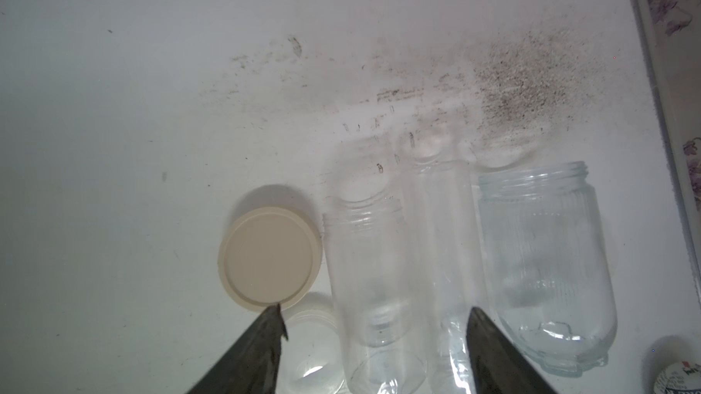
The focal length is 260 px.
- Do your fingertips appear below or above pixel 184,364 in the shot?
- above
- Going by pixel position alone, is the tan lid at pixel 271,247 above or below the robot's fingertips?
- above
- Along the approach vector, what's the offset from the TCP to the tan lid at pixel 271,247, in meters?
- 0.106 meters
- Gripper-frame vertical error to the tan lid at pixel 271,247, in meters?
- down by 0.060 meters
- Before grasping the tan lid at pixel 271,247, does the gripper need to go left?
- yes
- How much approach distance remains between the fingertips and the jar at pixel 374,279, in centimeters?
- 10.7 centimeters
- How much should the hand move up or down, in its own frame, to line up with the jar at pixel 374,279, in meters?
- down by 0.095 meters
